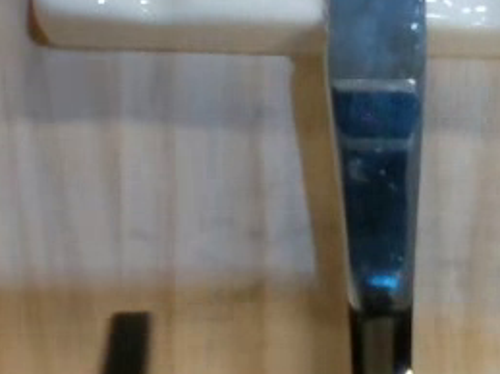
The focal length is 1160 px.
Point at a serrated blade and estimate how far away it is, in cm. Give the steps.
Pixel: (375, 27)
Edge pixels: (333, 109), (419, 109)
Span in pixels = 419 − 333 = 86 px
Real span ≈ 1.5 cm
Depth = focal length × real span ÷ span in pixels = 1160 × 1.5 ÷ 86 = 20.2 cm
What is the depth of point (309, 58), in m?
0.223
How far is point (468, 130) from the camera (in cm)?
22.3
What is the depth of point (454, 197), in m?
0.222
